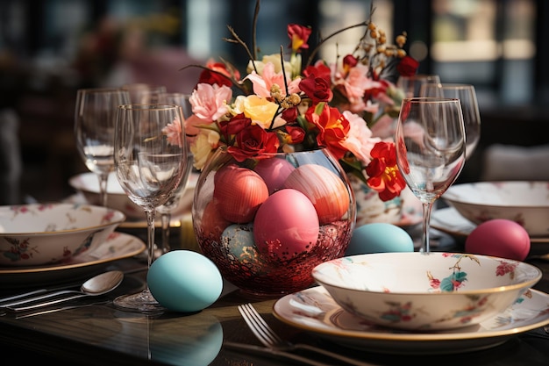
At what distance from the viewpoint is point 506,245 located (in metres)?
1.10

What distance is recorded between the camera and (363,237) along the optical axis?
108cm

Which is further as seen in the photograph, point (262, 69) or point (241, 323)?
point (262, 69)

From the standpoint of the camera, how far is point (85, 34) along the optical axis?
6250 millimetres

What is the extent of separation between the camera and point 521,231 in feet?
3.64

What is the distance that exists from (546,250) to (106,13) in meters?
8.21

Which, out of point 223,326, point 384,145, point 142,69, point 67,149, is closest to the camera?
point 223,326

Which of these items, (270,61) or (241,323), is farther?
(270,61)

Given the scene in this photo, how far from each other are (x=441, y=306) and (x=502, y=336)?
0.07m

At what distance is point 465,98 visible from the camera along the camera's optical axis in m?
1.31

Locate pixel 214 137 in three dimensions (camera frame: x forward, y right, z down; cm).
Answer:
(103, -8, -6)

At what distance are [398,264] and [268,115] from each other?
24 cm

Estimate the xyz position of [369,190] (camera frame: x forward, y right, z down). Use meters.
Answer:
(1.24, 0.15, 0.01)

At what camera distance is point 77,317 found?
927mm

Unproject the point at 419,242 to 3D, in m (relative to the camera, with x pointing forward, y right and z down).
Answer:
(1.26, 0.23, 0.09)

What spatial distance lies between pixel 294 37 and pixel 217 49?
6653 mm

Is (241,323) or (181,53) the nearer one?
(241,323)

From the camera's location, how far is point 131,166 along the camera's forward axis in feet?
3.10

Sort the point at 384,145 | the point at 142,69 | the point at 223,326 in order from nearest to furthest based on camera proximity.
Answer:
the point at 223,326, the point at 384,145, the point at 142,69

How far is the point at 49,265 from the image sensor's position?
3.63 ft

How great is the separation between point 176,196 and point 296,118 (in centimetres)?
24

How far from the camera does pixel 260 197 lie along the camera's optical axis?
3.08ft

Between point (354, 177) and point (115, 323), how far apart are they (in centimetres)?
49
